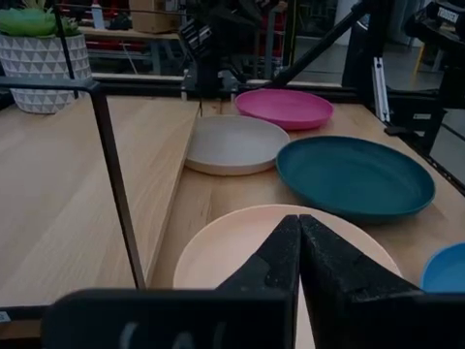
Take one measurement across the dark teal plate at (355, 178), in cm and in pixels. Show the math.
Physical size: about 20.0 cm
Edge pixels: (277, 160), (432, 199)
Size in the image = sqrt((432 - 277)^2 + (199 - 160)^2) = 160 px
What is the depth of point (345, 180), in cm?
44.4
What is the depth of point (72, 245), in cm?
25.7
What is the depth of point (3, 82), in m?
0.11
